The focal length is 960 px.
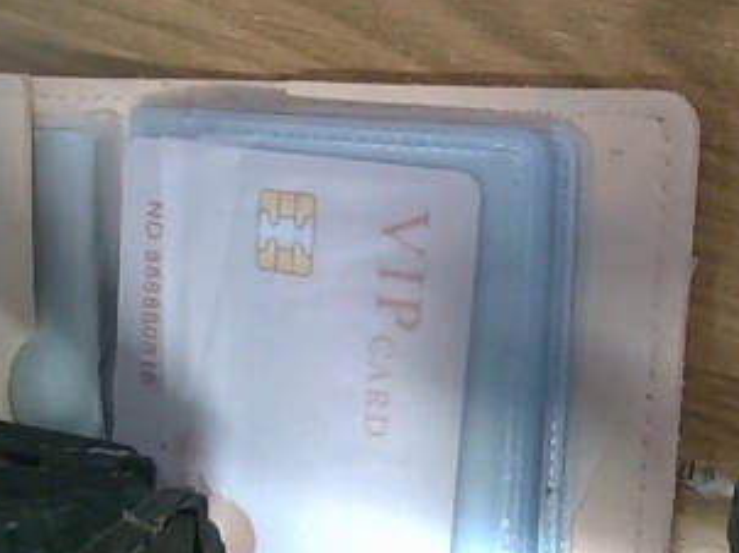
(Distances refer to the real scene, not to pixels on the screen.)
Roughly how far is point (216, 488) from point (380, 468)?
2.6 centimetres

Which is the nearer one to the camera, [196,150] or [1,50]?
[196,150]

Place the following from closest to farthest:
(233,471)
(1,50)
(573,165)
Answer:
1. (573,165)
2. (233,471)
3. (1,50)

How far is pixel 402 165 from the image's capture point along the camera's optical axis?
0.416 ft

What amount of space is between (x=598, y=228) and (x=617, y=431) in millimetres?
27

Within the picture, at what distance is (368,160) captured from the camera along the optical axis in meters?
0.129

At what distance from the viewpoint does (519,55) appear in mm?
125

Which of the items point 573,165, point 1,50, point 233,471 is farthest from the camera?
point 1,50

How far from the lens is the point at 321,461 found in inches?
5.38

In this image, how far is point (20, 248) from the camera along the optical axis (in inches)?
6.28

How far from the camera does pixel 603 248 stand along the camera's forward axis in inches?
4.75

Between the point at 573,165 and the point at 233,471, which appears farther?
the point at 233,471

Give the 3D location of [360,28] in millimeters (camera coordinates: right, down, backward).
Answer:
(-1, -35, -135)

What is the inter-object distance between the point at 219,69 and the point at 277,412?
2.04 inches

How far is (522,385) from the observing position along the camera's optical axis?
0.412 feet

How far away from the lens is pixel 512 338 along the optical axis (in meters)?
0.125

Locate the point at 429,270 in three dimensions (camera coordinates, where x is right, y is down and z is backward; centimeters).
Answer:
(0.8, -0.1, -12.7)

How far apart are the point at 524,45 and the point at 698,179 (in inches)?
1.14

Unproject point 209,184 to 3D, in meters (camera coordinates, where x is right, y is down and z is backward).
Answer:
(-0.023, -0.013, -0.139)

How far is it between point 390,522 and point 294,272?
37 millimetres

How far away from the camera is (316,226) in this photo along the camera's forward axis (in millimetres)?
133

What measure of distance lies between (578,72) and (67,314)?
0.289 ft

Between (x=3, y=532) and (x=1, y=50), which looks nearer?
(x=3, y=532)
